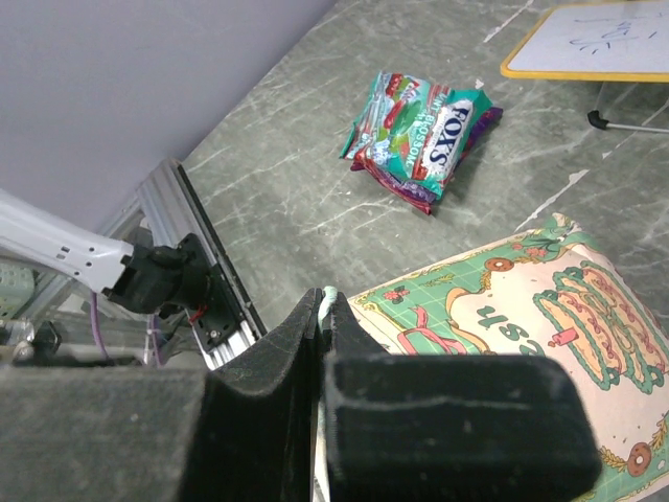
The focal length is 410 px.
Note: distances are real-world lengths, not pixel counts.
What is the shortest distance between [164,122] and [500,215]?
59.1 centimetres

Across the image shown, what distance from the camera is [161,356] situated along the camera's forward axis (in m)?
0.65

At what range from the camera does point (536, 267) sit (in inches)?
11.65

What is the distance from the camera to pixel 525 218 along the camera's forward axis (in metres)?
0.46

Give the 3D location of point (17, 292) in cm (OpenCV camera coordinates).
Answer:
(-66.8, 9.1, 83.4)

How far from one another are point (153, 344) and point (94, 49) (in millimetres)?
451

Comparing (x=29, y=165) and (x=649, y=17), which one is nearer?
(x=649, y=17)

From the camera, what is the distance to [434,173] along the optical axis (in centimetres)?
46.5

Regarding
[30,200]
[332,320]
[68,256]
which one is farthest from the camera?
[30,200]

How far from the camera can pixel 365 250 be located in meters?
0.54

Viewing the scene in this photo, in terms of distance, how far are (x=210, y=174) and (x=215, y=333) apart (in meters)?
0.28

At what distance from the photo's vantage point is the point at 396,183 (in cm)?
51.7

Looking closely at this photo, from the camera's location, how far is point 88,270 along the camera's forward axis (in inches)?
19.41

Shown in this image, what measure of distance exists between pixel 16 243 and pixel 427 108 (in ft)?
1.61

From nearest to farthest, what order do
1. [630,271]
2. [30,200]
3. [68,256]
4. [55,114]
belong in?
[630,271]
[68,256]
[55,114]
[30,200]

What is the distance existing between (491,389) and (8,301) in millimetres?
1057

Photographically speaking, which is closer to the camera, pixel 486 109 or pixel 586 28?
pixel 586 28

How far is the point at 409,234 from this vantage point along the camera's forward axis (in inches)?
20.40

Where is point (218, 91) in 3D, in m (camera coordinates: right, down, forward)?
(-0.222, -0.282, 0.737)

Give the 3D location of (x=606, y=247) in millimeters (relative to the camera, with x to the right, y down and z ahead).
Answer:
(270, -1, 416)

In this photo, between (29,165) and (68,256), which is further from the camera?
(29,165)

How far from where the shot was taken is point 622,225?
1.360 ft

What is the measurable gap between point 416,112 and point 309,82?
0.26m
